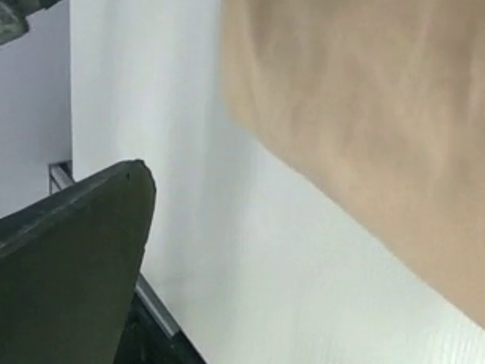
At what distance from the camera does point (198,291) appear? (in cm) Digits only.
57.6
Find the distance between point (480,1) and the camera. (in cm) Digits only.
22.9
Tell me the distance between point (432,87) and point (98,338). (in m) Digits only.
0.163
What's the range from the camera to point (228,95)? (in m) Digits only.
0.358
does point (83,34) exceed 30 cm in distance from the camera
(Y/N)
Y.
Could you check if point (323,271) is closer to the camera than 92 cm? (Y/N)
Y.
